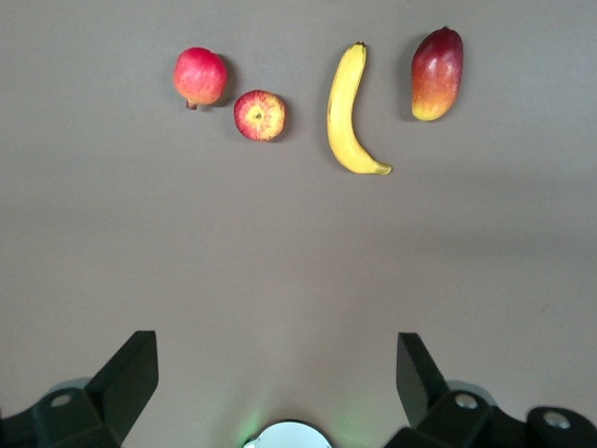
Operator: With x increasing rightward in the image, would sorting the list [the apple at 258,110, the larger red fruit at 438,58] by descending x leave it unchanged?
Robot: No
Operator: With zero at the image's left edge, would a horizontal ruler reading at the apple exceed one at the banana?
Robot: No
